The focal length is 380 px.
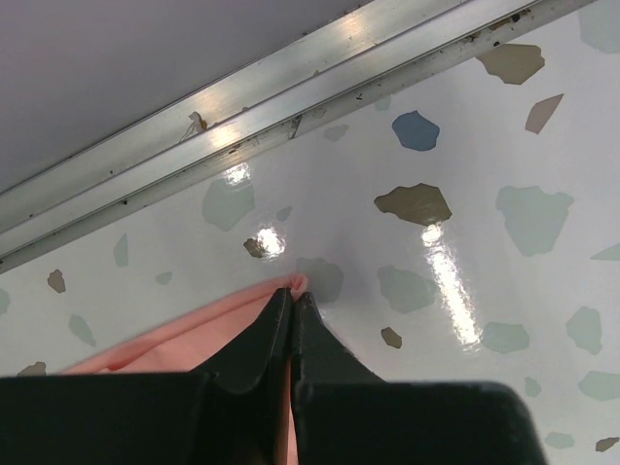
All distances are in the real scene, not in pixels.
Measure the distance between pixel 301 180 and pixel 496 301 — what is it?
0.09 m

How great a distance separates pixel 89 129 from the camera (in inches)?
7.49

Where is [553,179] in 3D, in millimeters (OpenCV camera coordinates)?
(82, -18, 125)

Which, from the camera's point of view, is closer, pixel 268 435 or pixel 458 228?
pixel 268 435

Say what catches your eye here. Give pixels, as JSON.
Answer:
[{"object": "metal rail", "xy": [289, 84]}]

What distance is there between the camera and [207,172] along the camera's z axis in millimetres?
149

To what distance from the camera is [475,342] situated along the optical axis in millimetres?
148

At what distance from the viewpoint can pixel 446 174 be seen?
0.13m

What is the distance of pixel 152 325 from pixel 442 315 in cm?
12.2

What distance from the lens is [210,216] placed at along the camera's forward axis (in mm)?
146

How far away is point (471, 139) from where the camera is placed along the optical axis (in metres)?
0.12

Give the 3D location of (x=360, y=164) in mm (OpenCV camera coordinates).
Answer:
(18, -24, 132)

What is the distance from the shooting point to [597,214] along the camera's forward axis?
127 millimetres

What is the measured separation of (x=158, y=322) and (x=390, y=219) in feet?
0.36

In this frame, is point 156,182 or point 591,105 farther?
point 156,182

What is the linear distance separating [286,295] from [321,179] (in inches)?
1.70

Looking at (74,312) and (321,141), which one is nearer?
(321,141)

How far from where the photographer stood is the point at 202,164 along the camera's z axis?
15.5 centimetres
